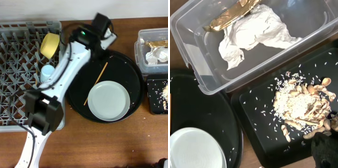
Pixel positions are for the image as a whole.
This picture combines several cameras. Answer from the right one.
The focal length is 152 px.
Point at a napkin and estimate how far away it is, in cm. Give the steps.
Pixel: (254, 30)
Edge pixels: (218, 50), (282, 22)
Size in the image = sqrt((282 - 218)**2 + (50 - 22)**2) = 70 px
Physical size ~ 16.1 cm
Depth = focal length * physical size / size in the image = 152 * 16.1 / 70 = 35.0 cm
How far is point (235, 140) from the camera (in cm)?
37.8
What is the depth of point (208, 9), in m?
0.34
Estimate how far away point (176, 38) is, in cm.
30.6
